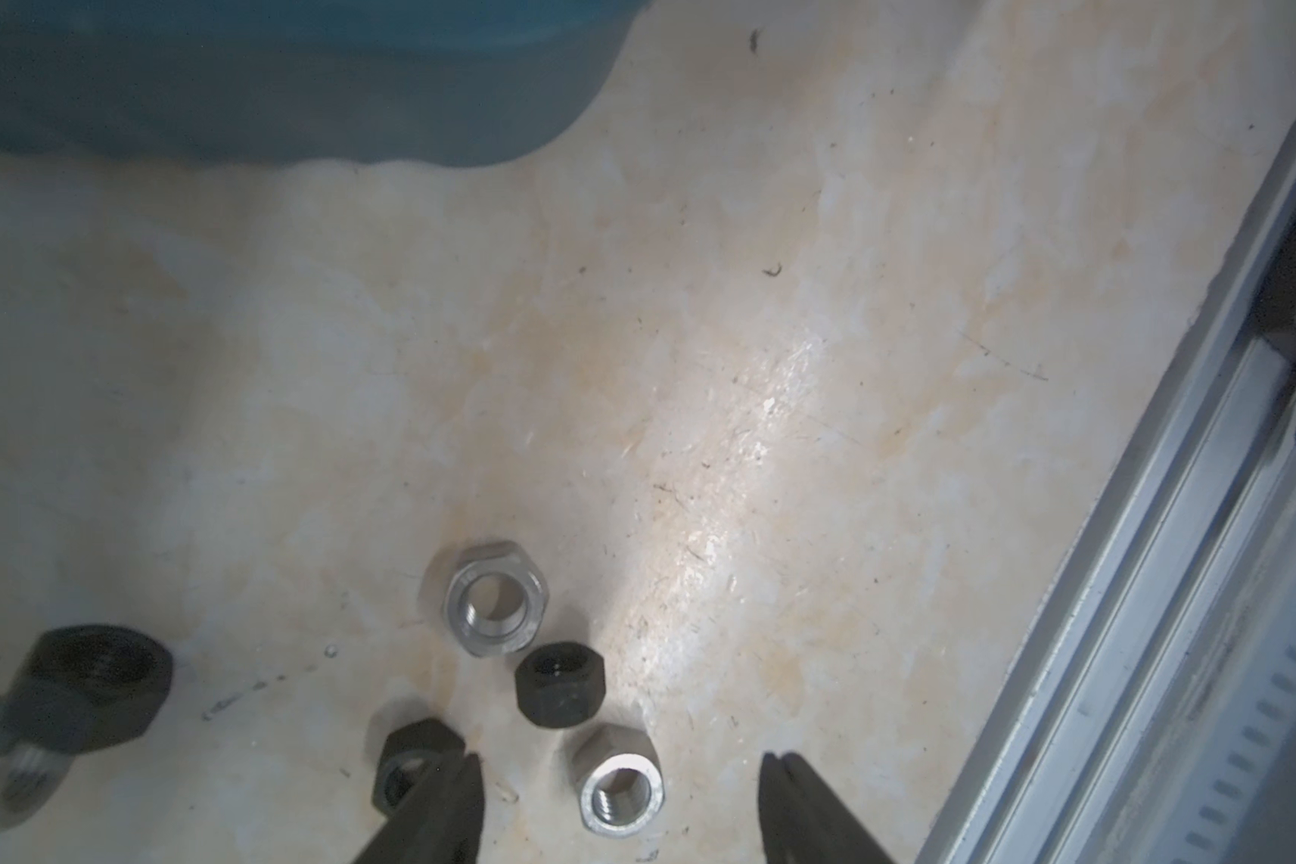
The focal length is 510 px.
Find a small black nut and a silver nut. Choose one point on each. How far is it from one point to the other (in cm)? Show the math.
Small black nut: at (424, 741), depth ≈ 12.5 cm
Silver nut: at (616, 762), depth ≈ 13.2 cm
Offset across the image ≈ 4.8 cm
Depth offset = 13.2 - 12.5 = 0.7 cm
Distance = sqrt(offset across the image^2 + depth offset^2) = sqrt(4.8^2 + 0.7^2) = 4.9 cm
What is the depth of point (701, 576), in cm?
14.2
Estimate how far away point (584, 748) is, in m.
0.141
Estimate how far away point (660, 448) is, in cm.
13.5
